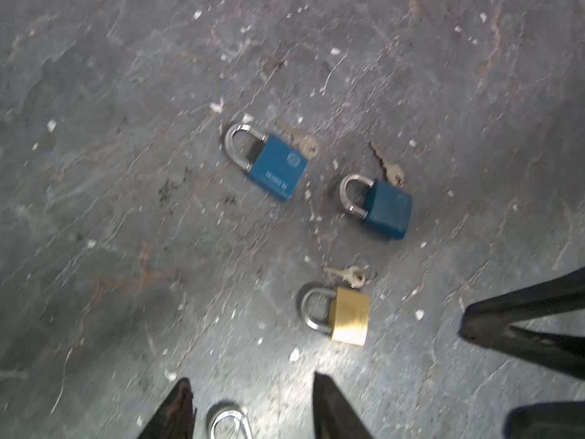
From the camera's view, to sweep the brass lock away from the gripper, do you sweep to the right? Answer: yes
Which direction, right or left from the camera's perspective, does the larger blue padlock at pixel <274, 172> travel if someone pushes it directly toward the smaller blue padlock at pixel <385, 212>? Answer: right
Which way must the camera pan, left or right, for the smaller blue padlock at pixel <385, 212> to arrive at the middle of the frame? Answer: right
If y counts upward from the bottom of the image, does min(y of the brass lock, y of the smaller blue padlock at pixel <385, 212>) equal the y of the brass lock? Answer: yes
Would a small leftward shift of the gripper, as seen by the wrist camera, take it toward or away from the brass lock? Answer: away from
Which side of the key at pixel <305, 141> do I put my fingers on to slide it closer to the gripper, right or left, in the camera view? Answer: right
